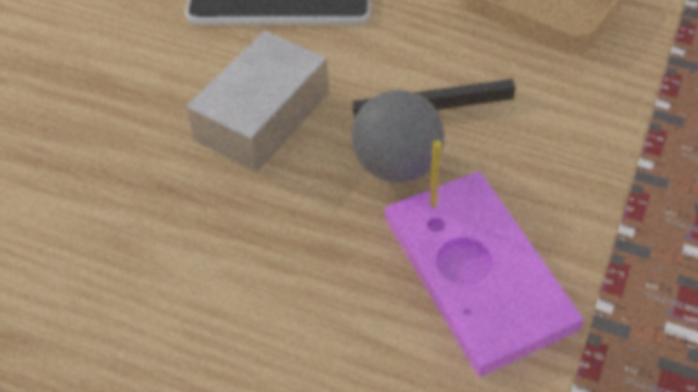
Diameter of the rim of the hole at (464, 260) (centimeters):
3.8
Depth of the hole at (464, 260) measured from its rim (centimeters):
0.9
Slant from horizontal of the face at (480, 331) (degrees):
0
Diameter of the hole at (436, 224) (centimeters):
1.3
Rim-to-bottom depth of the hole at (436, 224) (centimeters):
0.6
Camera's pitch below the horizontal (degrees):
53
